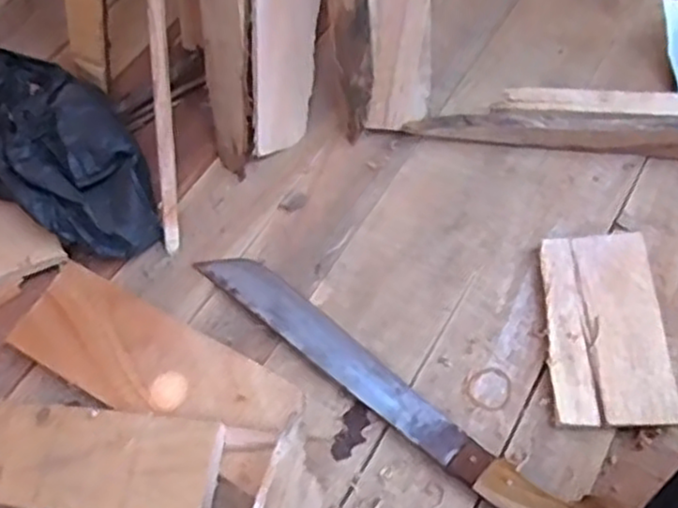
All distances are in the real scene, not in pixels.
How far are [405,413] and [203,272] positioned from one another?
24.6 centimetres

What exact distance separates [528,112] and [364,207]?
0.190m

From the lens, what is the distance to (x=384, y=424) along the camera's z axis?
2.038ft

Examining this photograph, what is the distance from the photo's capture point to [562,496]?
579 millimetres

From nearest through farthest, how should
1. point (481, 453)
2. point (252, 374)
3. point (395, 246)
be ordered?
point (481, 453), point (252, 374), point (395, 246)

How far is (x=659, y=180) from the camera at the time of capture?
2.384 ft

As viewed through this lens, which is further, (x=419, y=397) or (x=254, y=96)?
(x=254, y=96)

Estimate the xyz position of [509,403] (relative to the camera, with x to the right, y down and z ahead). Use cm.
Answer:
(14.2, 12.5, 61.9)

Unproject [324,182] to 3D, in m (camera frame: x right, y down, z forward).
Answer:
(-0.015, -0.074, 0.774)

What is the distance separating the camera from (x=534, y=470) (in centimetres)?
58.7

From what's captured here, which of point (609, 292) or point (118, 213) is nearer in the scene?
point (609, 292)

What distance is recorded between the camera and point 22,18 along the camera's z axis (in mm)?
949

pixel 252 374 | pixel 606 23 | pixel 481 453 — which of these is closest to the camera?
pixel 481 453

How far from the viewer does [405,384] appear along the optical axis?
0.631m

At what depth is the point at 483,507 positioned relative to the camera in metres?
0.573

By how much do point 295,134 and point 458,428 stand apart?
1.191 ft

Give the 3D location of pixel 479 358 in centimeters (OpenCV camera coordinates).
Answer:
(12.2, 9.1, 64.6)

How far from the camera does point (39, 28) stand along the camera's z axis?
0.957m

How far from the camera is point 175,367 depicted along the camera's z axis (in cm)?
65.2

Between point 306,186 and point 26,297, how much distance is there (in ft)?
0.963

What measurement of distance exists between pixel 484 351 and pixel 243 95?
34.0 cm

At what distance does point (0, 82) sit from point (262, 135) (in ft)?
0.888
